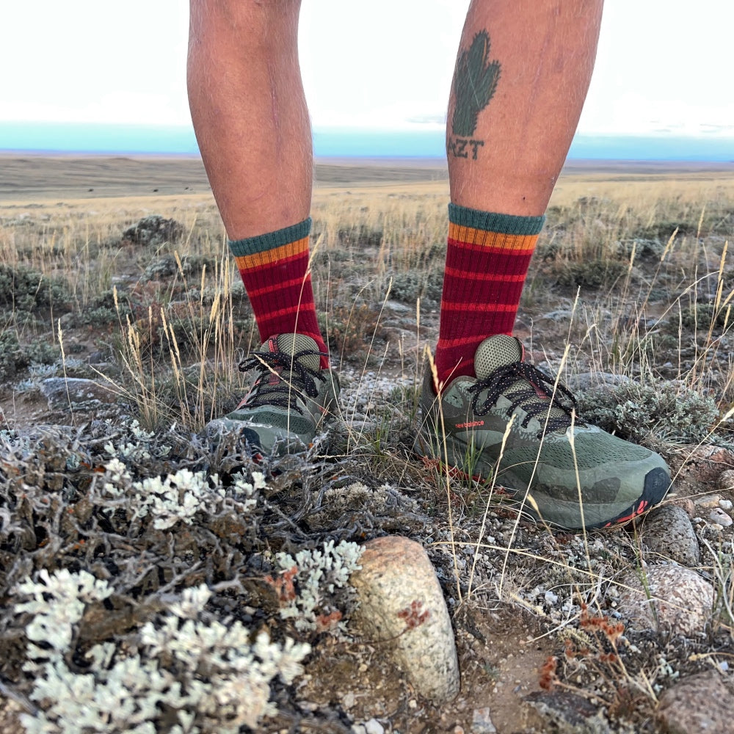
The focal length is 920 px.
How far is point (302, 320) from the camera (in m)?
0.99
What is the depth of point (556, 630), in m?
0.72
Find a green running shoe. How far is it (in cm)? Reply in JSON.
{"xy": [536, 442], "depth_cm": 86.4}
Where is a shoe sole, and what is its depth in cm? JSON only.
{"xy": [563, 508], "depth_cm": 84.0}
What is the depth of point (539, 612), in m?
0.73
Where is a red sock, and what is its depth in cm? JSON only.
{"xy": [481, 282], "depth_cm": 90.1}
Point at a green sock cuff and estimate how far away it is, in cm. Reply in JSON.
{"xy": [495, 221], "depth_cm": 86.8}
